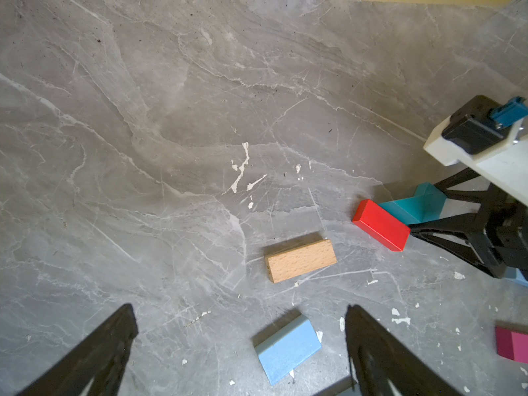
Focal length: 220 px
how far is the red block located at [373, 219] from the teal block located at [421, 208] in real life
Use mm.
55 millimetres
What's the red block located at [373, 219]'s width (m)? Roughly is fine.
0.03 metres
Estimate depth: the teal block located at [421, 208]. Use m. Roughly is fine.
0.25 metres
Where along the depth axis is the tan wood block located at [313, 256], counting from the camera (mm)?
237 millimetres
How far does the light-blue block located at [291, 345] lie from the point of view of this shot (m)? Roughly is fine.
0.21 metres
